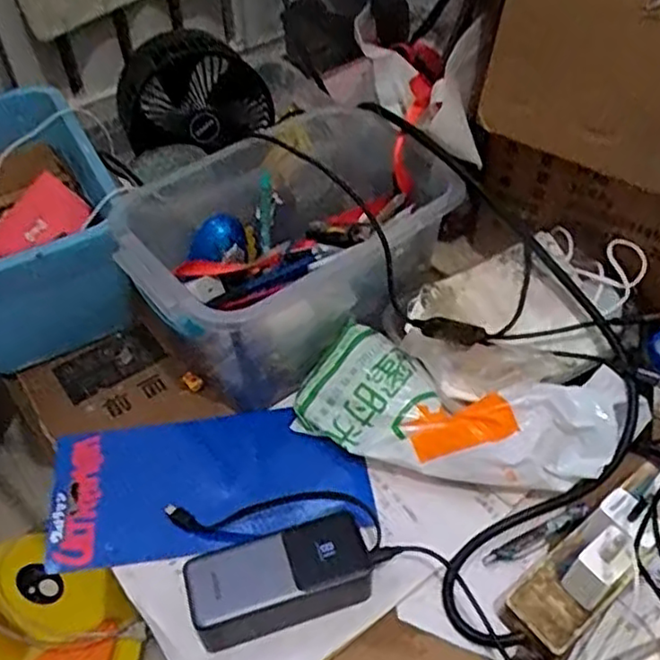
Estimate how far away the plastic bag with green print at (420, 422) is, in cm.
57.6
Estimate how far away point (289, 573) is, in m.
0.475
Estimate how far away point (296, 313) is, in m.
0.591
